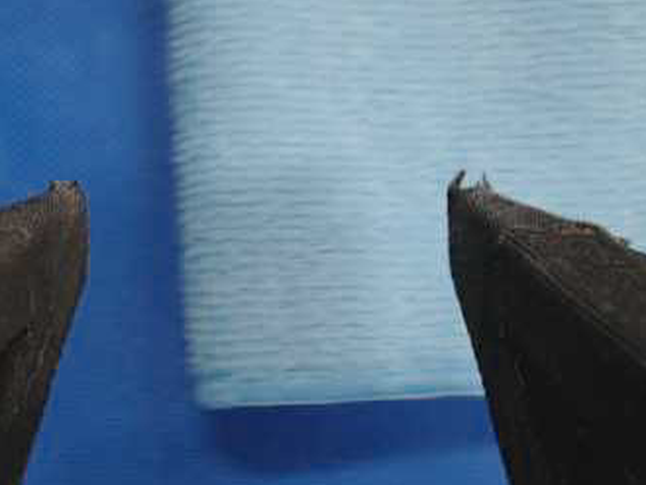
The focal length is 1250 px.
### Estimate how far from the lens point column 478, row 160 is.
About 21.0 cm from the camera.

### Depth of point column 309, row 387 from the viewer?
Approximately 20.5 cm.

### In this picture, how far from the camera is point column 258, row 150?
About 20.9 cm from the camera.

### Point column 18, row 50 — depth?
Its depth is about 21.7 cm.

### point column 544, row 95 or point column 513, row 246 nearer to camera
Point column 513, row 246 is nearer the lens.

### depth from camera for point column 48, row 450
I'd say 22.4 cm.

### Using depth, how far is point column 48, row 450 from point column 258, row 150?
Roughly 6.7 cm in a straight line.

